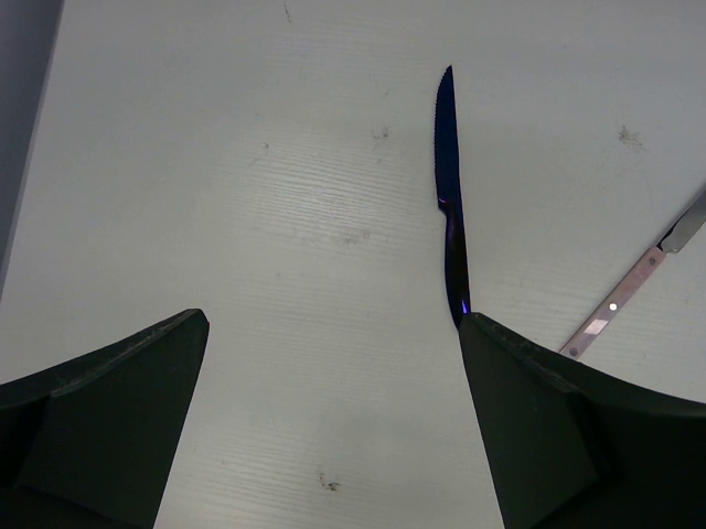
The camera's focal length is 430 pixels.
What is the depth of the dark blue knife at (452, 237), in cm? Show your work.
Actual size ~ 19.6 cm
Edge pixels: (440, 80), (459, 325)
Size in the image = sqrt((459 - 440)**2 + (325 - 80)**2) = 246 px
Depth = focal length * actual size / size in the image = 430 * 19.6 / 246 = 34.3 cm
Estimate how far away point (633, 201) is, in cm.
33.2
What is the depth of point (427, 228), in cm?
33.6
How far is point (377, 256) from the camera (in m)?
0.34
